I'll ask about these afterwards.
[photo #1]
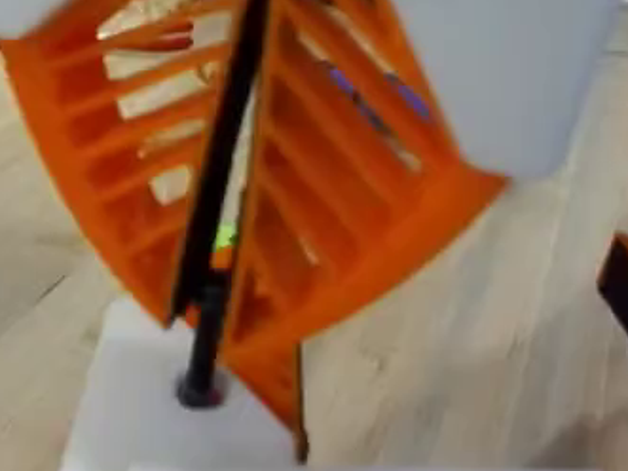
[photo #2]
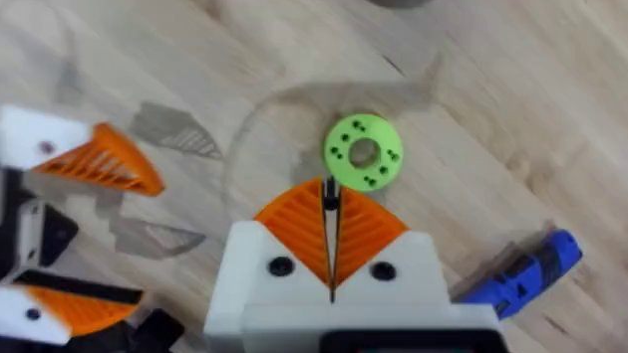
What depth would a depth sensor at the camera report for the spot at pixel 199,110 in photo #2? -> The depth is 0.408 metres.
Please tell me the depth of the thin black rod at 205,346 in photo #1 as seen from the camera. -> Maybe 0.142 metres.
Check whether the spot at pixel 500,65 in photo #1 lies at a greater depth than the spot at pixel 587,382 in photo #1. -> Nope
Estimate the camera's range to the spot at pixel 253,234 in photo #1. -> The camera is 0.127 metres from the spot at pixel 253,234 in photo #1.
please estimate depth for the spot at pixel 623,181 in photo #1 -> I'd estimate 0.521 metres.
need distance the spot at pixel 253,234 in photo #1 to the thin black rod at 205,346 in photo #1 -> Roughly 0.030 metres in a straight line.
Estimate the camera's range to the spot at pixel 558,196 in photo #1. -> 0.506 metres or so.
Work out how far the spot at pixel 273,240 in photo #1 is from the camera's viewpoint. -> Roughly 0.128 metres from the viewpoint.
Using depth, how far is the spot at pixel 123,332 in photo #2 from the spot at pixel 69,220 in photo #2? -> Just about 0.147 metres.
